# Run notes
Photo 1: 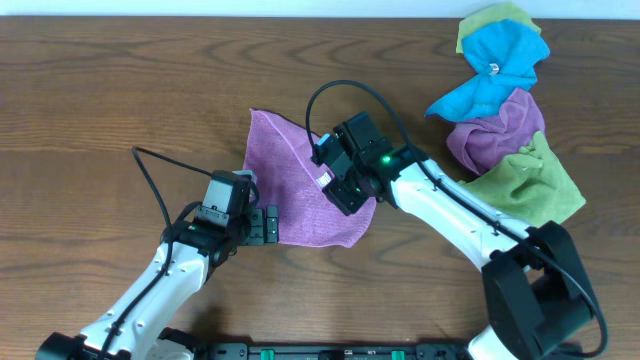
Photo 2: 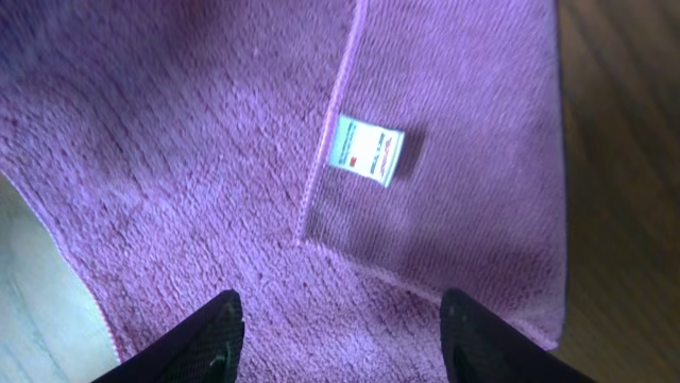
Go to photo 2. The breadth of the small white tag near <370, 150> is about 1 inch.
